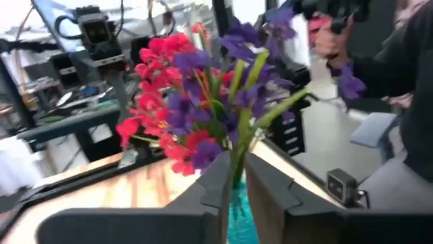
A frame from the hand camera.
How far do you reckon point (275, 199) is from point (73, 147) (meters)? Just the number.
4.312
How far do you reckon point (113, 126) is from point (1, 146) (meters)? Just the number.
2.449
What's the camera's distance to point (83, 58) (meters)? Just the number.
0.397
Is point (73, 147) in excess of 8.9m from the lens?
No
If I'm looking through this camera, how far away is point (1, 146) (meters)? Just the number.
2.442
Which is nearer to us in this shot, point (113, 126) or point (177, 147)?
point (177, 147)
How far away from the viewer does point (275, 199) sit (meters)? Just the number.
0.064
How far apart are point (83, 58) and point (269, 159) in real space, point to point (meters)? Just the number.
0.481
